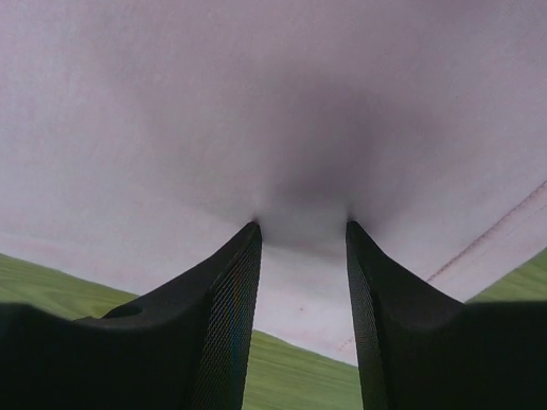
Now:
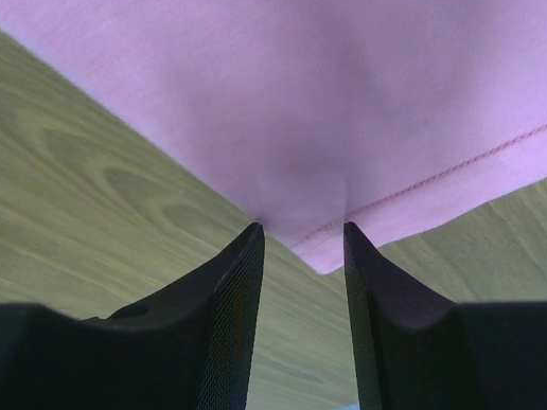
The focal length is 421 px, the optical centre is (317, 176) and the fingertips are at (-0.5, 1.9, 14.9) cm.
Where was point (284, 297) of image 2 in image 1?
[300, 376]
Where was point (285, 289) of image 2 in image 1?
[300, 371]
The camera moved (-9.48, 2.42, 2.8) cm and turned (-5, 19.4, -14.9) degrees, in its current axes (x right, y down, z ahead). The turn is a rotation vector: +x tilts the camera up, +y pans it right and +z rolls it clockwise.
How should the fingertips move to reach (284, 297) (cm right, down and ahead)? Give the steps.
In image 1: (300, 376)
Lens distortion: small
Without the rotation = (300, 376) rotated by (5, -19.4, 14.9) degrees = (103, 318)
Disparity in x = 103 - 284 = -181 px
Pixels from centre = 103 - 317 = -214 px
Depth = (focal length × move right - pixels from centre × move ahead) / disparity = (421 × (-9.48) - (-214) × 2.8) / (-181) = (-3991.08 - (-599.2)) / (-181) = -3391.88 / (-181) = 18.7 cm
Right of the camera = (x - centre x) × depth / focal length = (284 - 317) × 18.7 / 421 = -1.5 cm
Down from the camera = (y - centre y) × depth / focal length = (297 - 176) × 18.7 / 421 = 5.4 cm
From the fingertips = (right, down, depth) - fingertips = (-1.5, 5.4, 18.7) - (-0.5, 1.9, 14.9) = (-1.0, 3.5, 3.8) cm
Would the fingertips close on that exact spot? no
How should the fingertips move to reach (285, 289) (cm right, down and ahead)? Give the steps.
In image 1: (300, 371)
Lens distortion: small
Without the rotation = (300, 371) rotated by (5, -19.4, 14.9) degrees = (105, 313)
Disparity in x = 105 - 285 = -180 px
Pixels from centre = 105 - 317 = -212 px
Depth = (focal length × move right - pixels from centre × move ahead) / disparity = (421 × (-9.48) - (-212) × 2.8) / (-180) = (-3991.08 - (-593.6)) / (-180) = -3397.48 / (-180) = 18.9 cm
Right of the camera = (x - centre x) × depth / focal length = (285 - 317) × 18.9 / 421 = -1.4 cm
Down from the camera = (y - centre y) × depth / focal length = (289 - 176) × 18.9 / 421 = 5.1 cm
From the fingertips = (right, down, depth) - fingertips = (-1.4, 5.1, 18.9) - (-0.5, 1.9, 14.9) = (-0.9, 3.2, 4.0) cm
Would the fingertips close on that exact spot? no
